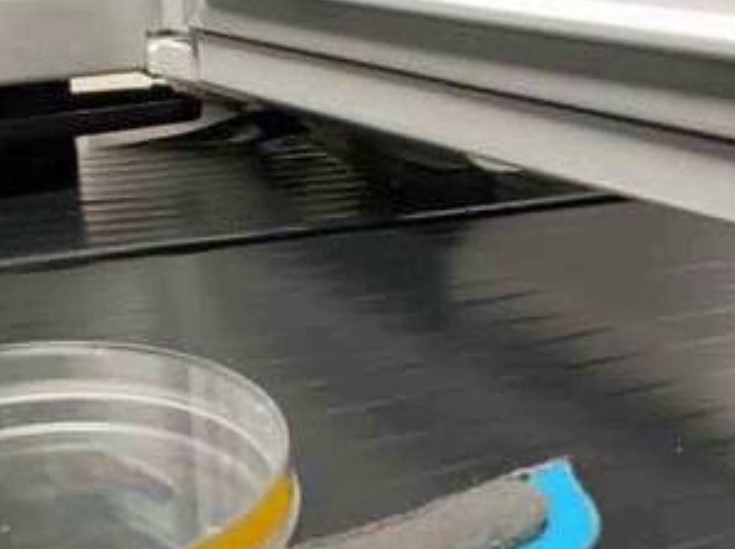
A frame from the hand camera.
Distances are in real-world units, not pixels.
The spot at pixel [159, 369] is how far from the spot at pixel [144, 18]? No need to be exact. About 28 centimetres
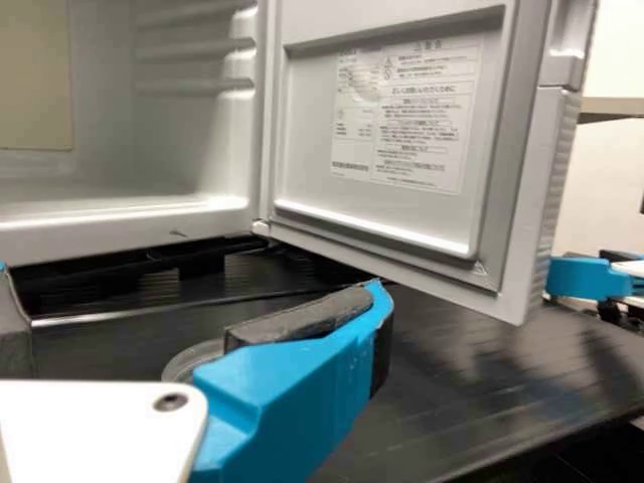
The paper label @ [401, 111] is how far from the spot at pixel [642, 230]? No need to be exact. About 97 centimetres
